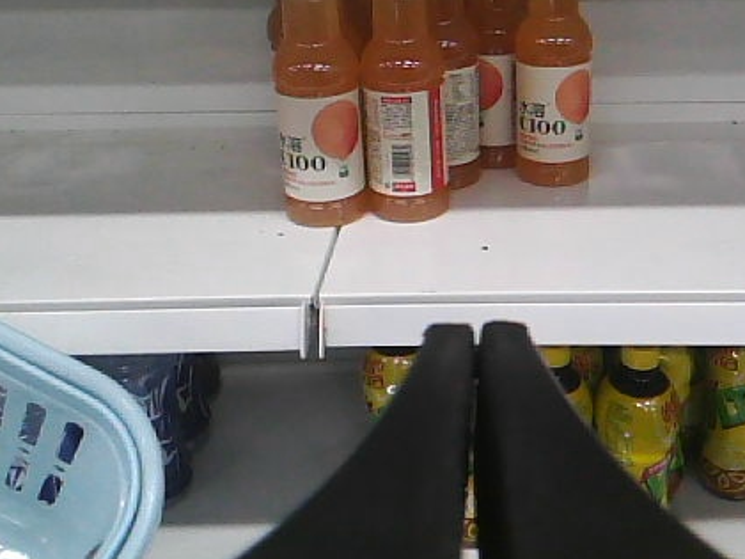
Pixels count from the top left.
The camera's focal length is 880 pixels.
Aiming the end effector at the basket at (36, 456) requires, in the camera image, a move down.
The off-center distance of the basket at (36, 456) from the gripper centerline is 178 millimetres to the left.
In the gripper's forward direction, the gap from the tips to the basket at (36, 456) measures 197 millimetres.
